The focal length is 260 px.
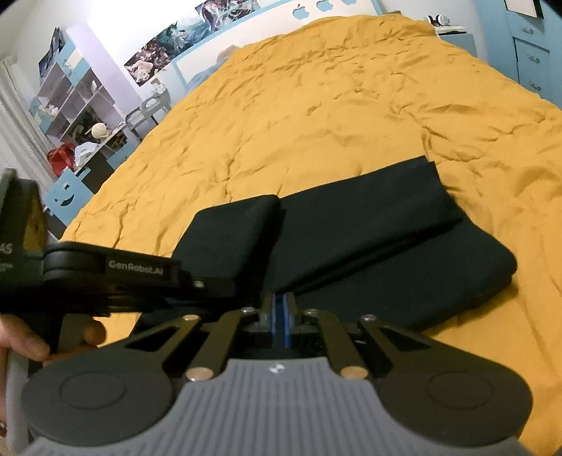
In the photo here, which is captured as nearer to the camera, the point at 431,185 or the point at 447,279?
the point at 447,279

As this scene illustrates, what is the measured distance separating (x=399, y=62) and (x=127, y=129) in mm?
2006

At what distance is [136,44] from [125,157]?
1.041m

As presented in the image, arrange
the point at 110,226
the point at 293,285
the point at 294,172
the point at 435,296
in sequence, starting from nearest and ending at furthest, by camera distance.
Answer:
the point at 435,296
the point at 293,285
the point at 294,172
the point at 110,226

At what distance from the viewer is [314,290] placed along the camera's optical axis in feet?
0.696

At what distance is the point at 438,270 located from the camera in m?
0.165

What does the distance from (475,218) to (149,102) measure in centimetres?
223.3

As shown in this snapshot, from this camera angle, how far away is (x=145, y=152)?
3.331 feet

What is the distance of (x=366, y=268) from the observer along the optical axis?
0.200 m

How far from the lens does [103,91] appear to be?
1671 mm

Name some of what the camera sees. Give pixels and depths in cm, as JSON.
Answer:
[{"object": "yellow bedspread", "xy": [316, 116], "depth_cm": 49.8}, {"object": "blue chair", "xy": [70, 189], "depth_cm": 165.4}]

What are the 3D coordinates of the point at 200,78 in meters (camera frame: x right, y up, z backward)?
(-0.493, 0.978, -1.392)

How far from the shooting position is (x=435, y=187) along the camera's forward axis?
20.9 cm

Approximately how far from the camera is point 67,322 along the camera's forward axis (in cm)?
14.7

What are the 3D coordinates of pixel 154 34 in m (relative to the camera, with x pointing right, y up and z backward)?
(-1.026, 1.639, -1.504)

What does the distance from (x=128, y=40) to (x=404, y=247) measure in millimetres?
2556

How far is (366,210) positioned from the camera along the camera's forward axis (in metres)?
0.239

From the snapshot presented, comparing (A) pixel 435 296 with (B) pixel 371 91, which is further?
(B) pixel 371 91
